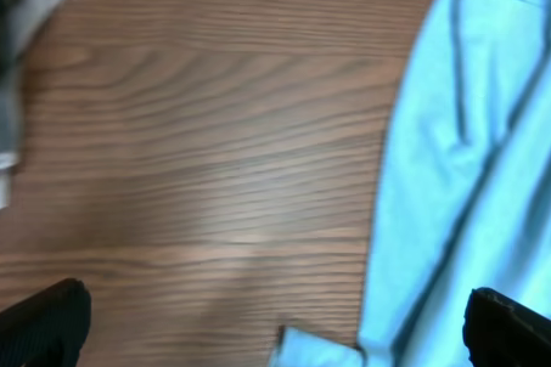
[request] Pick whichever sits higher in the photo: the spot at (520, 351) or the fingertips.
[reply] In the photo, the fingertips appear higher than the spot at (520, 351).
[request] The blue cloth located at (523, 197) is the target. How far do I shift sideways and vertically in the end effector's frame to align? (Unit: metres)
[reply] The sideways and vertical offset from the gripper's axis to the blue cloth located at (523, 197) is 0.180 meters right and 0.079 meters down.
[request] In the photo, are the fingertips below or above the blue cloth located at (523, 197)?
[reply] The fingertips appear below the blue cloth located at (523, 197) in the photo.
